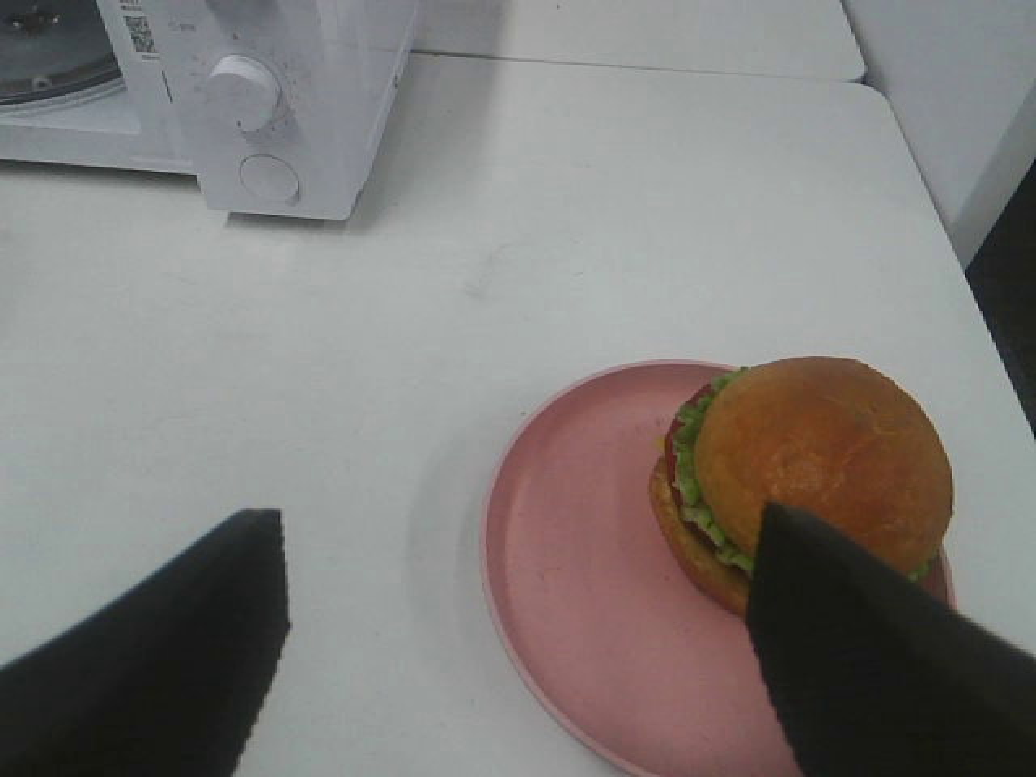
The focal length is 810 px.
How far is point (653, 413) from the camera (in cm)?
43.4
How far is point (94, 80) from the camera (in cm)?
54.6
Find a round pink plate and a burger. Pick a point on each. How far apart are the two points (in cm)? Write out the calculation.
Round pink plate: pixel (583, 567), depth ≈ 37.9 cm
Burger: pixel (803, 467), depth ≈ 30.4 cm
Difference in the image plane ≈ 9.6 cm
Depth difference = 37.9 - 30.4 = 7.5 cm
Distance = sqrt(difference in the image plane^2 + depth difference^2) = sqrt(9.6^2 + 7.5^2) = 12.2 cm
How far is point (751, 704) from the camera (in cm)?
34.0
